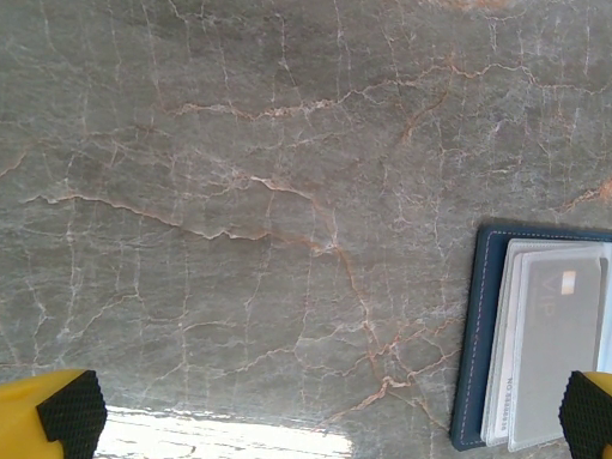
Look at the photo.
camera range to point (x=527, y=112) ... 21 centimeters.
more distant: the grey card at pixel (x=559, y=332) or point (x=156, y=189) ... The grey card at pixel (x=559, y=332).
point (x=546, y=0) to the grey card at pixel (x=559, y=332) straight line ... 15 centimeters.
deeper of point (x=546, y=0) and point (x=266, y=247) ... Point (x=546, y=0).
